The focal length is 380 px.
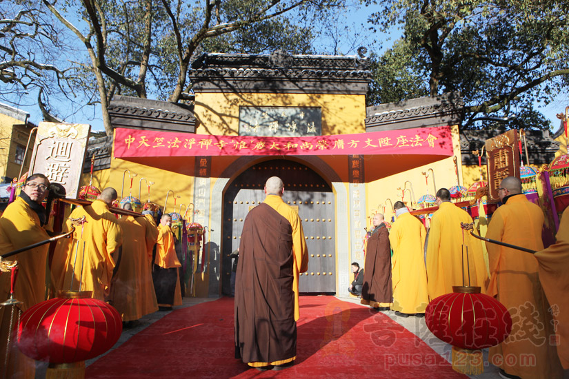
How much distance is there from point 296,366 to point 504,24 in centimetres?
1093

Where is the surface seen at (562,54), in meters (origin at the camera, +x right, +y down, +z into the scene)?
(5.81, -2.82, 7.97)

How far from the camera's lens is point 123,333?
165 inches

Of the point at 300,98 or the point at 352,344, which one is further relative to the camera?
the point at 300,98

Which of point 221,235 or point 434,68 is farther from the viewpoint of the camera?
point 434,68

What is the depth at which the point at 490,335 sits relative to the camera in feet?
8.21

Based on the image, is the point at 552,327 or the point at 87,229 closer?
the point at 552,327

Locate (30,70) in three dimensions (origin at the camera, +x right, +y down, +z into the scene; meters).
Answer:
(-6.70, -3.14, 10.07)

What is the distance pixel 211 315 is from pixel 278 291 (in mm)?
2454

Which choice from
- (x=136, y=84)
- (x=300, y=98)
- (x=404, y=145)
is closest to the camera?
(x=404, y=145)

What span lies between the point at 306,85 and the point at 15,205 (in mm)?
6493

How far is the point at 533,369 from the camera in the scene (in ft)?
8.98

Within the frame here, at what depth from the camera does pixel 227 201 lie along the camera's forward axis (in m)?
8.03

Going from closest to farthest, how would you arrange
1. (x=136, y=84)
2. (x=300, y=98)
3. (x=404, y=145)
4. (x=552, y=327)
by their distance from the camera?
(x=552, y=327) < (x=404, y=145) < (x=300, y=98) < (x=136, y=84)

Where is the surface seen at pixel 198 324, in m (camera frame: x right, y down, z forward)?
(-1.04, 1.64, 4.64)

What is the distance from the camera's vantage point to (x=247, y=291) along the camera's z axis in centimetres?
317

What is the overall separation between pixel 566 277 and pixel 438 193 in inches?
83.5

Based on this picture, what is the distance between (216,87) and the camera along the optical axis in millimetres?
8125

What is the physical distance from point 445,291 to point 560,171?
162 cm

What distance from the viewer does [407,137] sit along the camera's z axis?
696cm

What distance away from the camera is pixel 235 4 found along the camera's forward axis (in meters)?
12.0

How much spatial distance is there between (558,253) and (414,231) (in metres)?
2.99

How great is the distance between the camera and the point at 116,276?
4.67m
